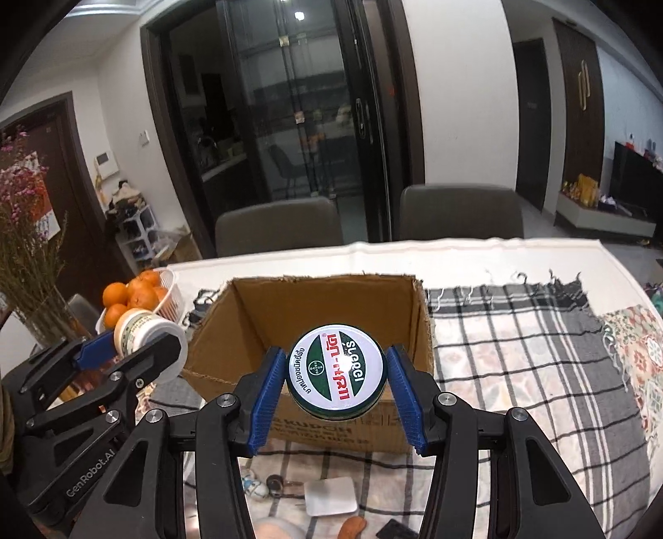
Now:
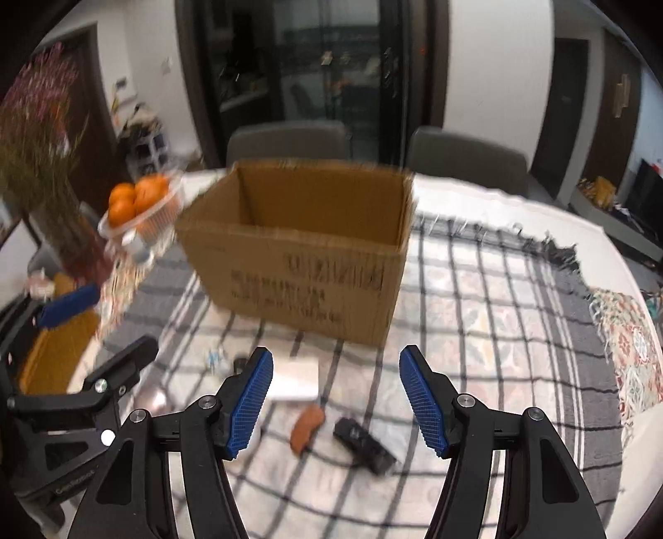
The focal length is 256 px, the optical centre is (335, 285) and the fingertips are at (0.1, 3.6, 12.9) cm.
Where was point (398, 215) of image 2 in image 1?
[409, 316]
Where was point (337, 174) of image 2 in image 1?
[342, 283]
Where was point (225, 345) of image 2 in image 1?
[254, 468]
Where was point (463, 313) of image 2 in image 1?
[484, 394]
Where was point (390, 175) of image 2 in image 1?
[397, 278]
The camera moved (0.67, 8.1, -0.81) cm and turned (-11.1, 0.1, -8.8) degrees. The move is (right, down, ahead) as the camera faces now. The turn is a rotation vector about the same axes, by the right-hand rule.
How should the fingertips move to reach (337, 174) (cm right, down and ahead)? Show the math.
Same point in image 1: (342, 283)
Lens distortion: too large to triangulate
Depth ≈ 28.9 cm
Right of the camera ≈ 0.3 cm
Down from the camera ≈ -13.4 cm
From the fingertips = (right, down, depth) - fingertips = (0.3, -13.4, 28.9) - (0.1, 3.6, 12.9) = (0.2, -17.0, 16.0) cm
Between the fingers? no
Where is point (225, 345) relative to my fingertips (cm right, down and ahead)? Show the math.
Same point in image 1: (254, 468)
Lens distortion: too large to triangulate
Depth ≈ 29.9 cm
Right of the camera ≈ -14.1 cm
Down from the camera ≈ 7.7 cm
From the fingertips = (right, down, depth) - fingertips = (-14.1, 7.7, 29.9) - (0.1, 3.6, 12.9) = (-14.2, 4.1, 17.0) cm
Between the fingers? no
